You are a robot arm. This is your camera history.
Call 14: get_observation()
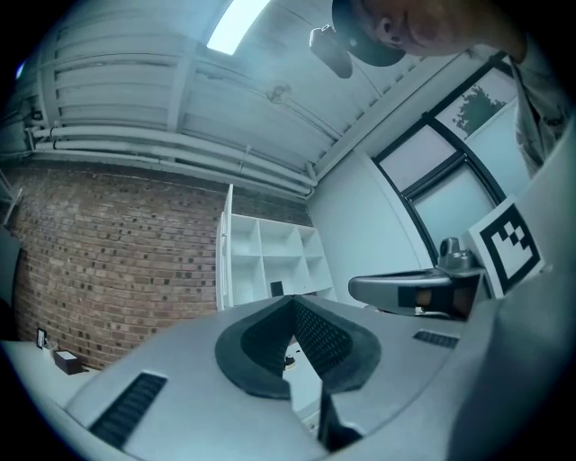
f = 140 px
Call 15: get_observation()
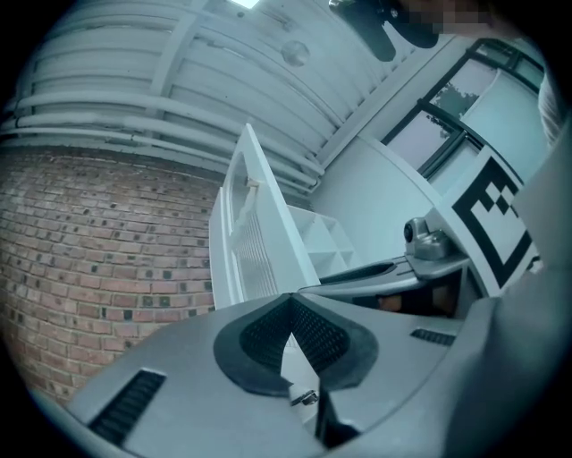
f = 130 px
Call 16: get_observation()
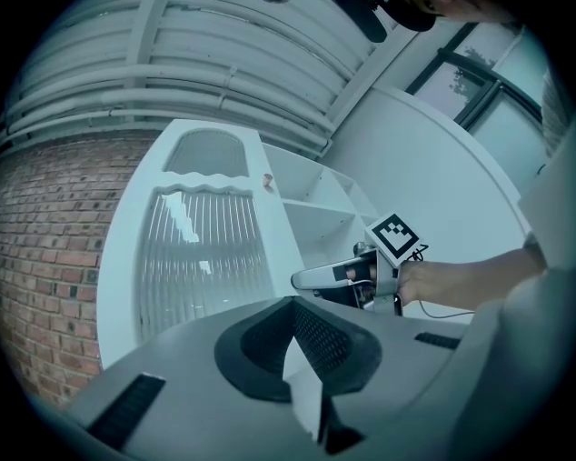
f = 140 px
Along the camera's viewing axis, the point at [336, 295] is 0.180 m out.
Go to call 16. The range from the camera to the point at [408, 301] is 0.141 m.
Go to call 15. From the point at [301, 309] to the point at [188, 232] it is 0.783 m.
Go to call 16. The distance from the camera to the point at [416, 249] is 0.140 m.
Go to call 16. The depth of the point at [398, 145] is 0.784 m.
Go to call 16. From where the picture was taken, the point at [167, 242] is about 0.163 m away.
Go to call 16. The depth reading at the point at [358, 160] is 1.086 m.
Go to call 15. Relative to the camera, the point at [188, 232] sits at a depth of 0.641 m.
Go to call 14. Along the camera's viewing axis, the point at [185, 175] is 1.194 m out.
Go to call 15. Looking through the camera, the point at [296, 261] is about 0.148 m away.
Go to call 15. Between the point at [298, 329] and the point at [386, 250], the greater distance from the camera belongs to the point at [386, 250].
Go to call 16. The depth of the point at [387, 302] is 0.140 m.
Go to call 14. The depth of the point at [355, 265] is 1.346 m.
